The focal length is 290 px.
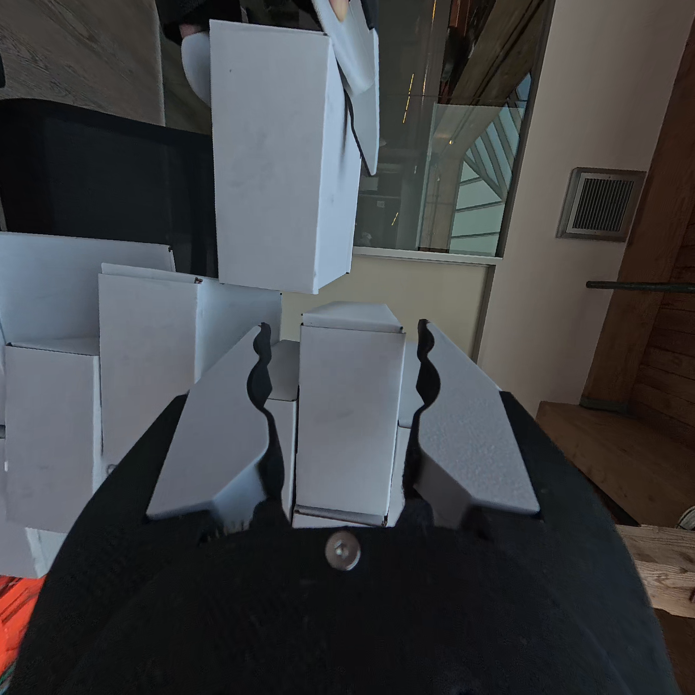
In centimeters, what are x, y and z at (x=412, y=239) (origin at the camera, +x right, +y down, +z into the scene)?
(46.4, -76.9, 208.1)

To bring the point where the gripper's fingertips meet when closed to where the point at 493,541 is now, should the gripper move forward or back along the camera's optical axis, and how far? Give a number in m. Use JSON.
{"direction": "back", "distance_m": 0.099}

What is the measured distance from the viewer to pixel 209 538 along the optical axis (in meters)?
0.060

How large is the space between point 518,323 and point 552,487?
2.353 metres

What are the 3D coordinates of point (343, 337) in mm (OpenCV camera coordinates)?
(-2, -5, 144)

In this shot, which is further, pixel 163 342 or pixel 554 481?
pixel 163 342

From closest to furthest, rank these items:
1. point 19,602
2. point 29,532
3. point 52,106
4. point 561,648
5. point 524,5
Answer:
point 561,648, point 29,532, point 19,602, point 52,106, point 524,5

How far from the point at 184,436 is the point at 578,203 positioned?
2.499 meters

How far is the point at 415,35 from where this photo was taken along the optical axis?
70.53 inches

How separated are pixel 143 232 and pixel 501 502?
1.015 metres

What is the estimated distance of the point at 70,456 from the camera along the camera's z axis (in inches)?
6.29

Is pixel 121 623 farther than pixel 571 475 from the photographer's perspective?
No

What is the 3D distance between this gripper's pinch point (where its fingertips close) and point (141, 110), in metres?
2.565

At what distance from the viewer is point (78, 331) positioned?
19.8 centimetres

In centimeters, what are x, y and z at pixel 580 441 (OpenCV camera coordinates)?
(141.4, 57.2, 177.0)

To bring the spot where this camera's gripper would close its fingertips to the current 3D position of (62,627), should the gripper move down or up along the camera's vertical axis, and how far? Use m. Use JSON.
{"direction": "down", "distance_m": 0.056}

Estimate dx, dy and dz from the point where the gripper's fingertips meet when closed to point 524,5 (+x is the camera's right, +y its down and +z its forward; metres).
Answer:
(1.050, -2.011, 1.572)

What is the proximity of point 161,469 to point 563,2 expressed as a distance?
111.47 inches

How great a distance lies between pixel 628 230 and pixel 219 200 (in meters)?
2.601

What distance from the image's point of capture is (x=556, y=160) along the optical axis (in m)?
1.832

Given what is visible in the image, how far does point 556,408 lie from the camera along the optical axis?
2.076 m

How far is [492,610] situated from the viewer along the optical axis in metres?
0.043

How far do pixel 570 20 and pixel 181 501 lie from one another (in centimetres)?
280.8

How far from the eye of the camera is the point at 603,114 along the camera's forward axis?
175.2 cm

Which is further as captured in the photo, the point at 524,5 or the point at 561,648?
the point at 524,5

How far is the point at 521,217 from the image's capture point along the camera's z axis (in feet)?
6.324

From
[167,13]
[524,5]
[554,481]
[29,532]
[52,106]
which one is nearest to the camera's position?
[554,481]
